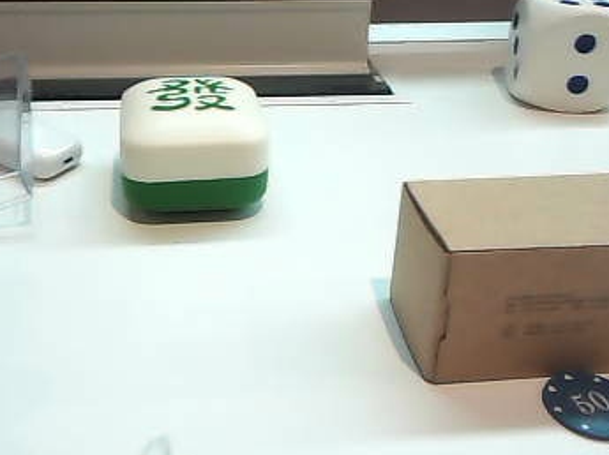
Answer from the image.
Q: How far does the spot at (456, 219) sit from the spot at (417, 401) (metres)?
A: Around 0.078 metres, point to point.
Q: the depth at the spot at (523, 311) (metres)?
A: I'd say 0.343 metres.
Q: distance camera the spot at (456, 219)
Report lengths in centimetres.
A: The camera is 34.8 centimetres from the spot at (456, 219).
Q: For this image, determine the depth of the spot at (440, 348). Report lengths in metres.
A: Depth: 0.345 metres.
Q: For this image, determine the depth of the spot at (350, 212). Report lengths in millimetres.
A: Estimated at 481 millimetres.
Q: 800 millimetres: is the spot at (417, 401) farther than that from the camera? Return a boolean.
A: false
